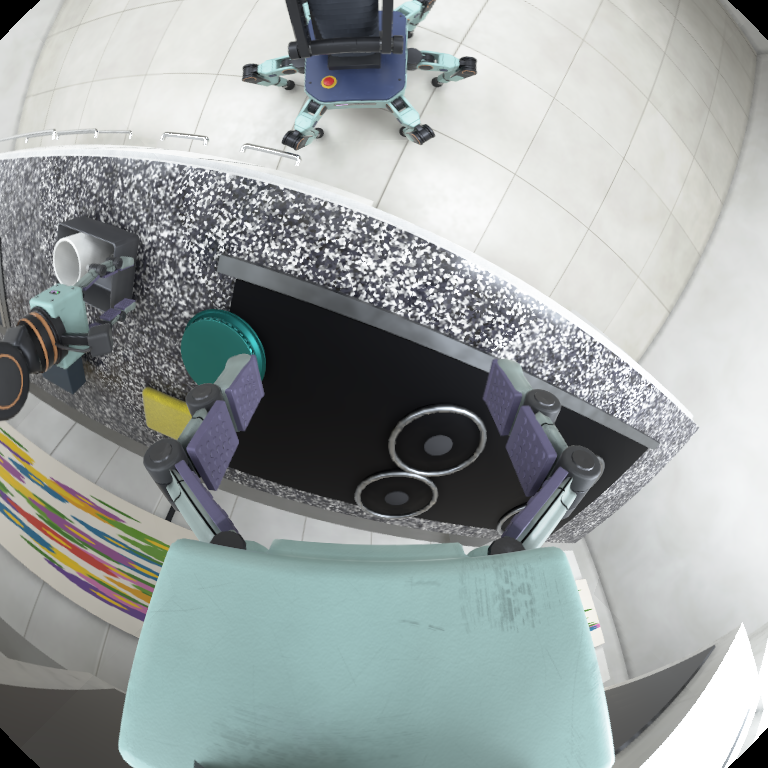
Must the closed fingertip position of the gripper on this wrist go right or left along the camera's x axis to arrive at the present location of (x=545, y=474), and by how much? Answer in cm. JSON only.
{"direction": "right", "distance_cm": 5.8}

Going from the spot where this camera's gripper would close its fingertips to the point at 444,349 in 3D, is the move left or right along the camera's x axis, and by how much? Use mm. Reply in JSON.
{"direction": "right", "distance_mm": 93}

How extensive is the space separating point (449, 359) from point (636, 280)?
1.569 metres

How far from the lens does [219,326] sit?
39.7cm

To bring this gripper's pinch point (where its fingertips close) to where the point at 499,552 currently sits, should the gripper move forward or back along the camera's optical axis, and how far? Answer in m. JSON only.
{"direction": "back", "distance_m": 0.090}

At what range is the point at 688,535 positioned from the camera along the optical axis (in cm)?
85.2

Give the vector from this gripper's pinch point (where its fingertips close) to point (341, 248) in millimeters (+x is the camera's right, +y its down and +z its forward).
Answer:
(-50, -171, 232)

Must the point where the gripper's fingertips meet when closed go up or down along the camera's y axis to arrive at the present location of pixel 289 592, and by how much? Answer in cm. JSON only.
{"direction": "down", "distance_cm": 3.7}

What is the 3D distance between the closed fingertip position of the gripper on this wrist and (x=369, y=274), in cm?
29.0

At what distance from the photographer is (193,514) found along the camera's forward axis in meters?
0.069

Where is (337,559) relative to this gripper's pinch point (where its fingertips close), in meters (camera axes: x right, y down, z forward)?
(-0.004, 0.035, -0.091)

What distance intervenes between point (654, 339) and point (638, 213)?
2.666ft

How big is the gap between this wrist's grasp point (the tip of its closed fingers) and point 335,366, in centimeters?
33.4

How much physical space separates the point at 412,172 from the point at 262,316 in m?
0.997

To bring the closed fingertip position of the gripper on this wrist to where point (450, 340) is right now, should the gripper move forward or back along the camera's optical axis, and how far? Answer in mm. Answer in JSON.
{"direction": "forward", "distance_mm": 298}

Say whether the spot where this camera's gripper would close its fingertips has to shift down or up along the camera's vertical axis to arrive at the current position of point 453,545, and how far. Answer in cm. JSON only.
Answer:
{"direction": "down", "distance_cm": 3.5}

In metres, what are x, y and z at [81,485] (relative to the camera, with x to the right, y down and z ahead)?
(-0.711, 0.238, 0.453)

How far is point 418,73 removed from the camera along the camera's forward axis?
2.520 feet

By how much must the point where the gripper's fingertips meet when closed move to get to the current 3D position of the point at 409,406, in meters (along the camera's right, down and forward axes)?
(0.047, 0.041, 0.371)

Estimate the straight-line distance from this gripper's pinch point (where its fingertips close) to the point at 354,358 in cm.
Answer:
32.3
